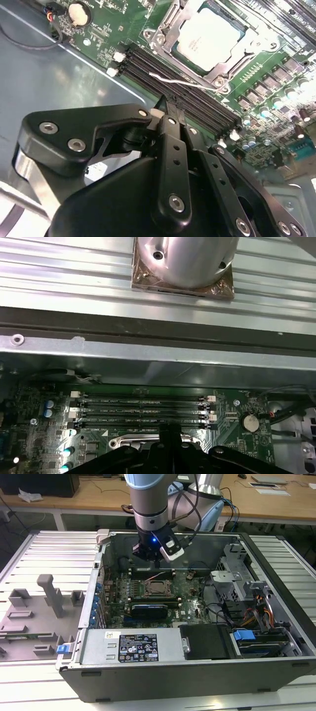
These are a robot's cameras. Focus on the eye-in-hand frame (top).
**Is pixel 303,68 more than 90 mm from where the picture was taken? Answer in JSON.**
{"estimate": true}

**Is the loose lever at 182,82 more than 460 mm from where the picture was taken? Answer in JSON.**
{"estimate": false}

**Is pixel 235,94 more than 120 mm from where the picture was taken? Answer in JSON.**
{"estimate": true}

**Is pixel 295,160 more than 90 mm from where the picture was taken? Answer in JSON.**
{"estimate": true}

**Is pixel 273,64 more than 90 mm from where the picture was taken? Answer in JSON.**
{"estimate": true}

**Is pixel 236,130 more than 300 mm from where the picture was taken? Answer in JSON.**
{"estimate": false}

